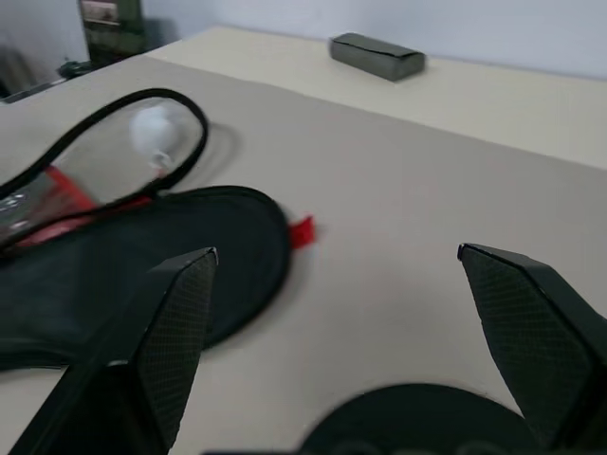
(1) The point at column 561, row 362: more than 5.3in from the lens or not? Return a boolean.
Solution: False
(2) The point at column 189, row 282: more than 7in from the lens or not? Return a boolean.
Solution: False
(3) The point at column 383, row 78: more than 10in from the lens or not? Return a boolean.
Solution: True
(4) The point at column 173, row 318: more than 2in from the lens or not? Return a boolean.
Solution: True
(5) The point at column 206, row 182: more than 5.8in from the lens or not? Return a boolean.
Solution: True
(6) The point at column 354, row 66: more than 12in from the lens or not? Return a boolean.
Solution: True
